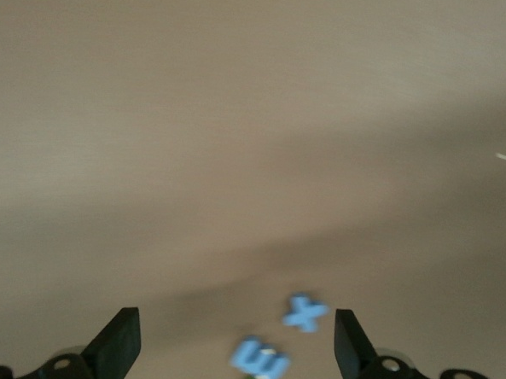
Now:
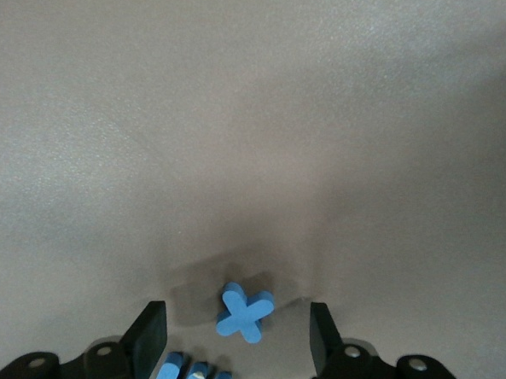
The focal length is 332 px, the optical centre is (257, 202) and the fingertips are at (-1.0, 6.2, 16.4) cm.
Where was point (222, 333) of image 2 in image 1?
[289, 323]
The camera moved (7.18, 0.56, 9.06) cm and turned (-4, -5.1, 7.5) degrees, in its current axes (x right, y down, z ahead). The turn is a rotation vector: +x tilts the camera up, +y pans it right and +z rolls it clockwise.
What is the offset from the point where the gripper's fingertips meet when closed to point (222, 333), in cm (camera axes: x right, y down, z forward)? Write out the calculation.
Same point in image 1: (289, 323)
Lens distortion: small
Without the rotation = (289, 323) rotated by (4, 5.1, -7.5) degrees = (332, 292)
Shift in x = 332 - 222 = 110 px
Pixels from centre = 332 - 257 = 75 px
Depth = (focal length · move right - pixels from centre · move ahead) / shift = (332 · 7.18 - 75 · 9.06) / 110 = (2383.76 - 679.5) / 110 = 1704.26 / 110 = 15.5 cm
Right of the camera = (x - centre x) · depth / focal length = (222 - 257) · 15.5 / 332 = -1.6 cm
Down from the camera = (y - centre y) · depth / focal length = (333 - 202) · 15.5 / 332 = 6.1 cm
From the fingertips = (right, down, depth) - fingertips = (-1.6, 6.1, 15.5) - (-1.0, 6.2, 16.4) = (-0.6, -0.1, -0.9) cm
Would closing now pinch that exact spot? yes
